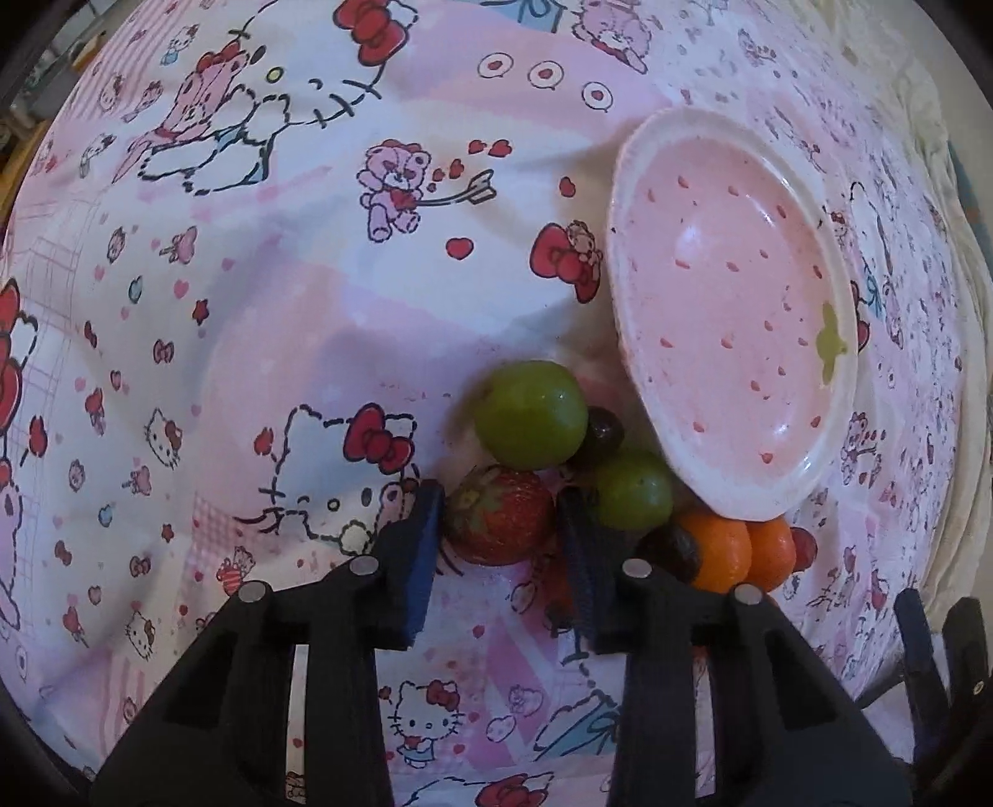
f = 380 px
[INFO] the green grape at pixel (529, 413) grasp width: 3.2 cm
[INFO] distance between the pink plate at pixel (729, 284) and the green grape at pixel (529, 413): 13.4 cm
